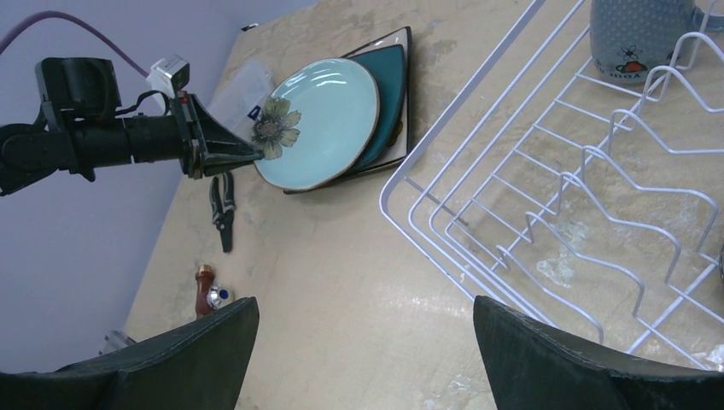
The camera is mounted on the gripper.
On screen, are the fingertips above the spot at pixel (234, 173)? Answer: No.
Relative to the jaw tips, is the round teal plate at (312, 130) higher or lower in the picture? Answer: Higher.
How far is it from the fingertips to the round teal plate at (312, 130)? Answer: Around 0.401 m.
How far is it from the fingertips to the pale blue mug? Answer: Around 0.286 m.
